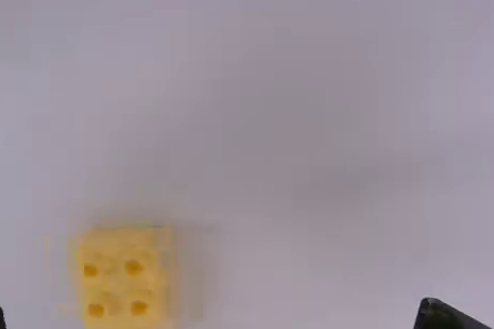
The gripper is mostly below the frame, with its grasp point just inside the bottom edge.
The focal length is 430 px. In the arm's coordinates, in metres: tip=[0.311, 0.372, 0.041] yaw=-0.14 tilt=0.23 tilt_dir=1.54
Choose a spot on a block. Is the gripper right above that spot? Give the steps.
Block: pixel (122, 268)
Going straight down, the gripper lands at: (214, 215)
Gap right in the image ~ -0.034 m
Gap up in the image ~ -0.015 m
Image right, in the arm's axes = (cos(yaw), sin(yaw)) = (cos(-0.14), sin(-0.14)) = (0.990, -0.140)
Image up, in the arm's axes = (-sin(yaw), cos(yaw)) = (0.140, 0.990)
Move = gap right * image right + gap up * image up = -0.034 * (0.990, -0.140) + (-0.015) * (0.140, 0.990) = (-0.036, -0.010) m
Goal = tip + move = (0.311, 0.372) + (-0.036, -0.010) = (0.275, 0.362) m
Length of the move = sqrt((-0.036)**2 + (-0.010)**2) = 0.037 m
Lined up (within 0.02 m)? 0.037 >= 0.02, so no
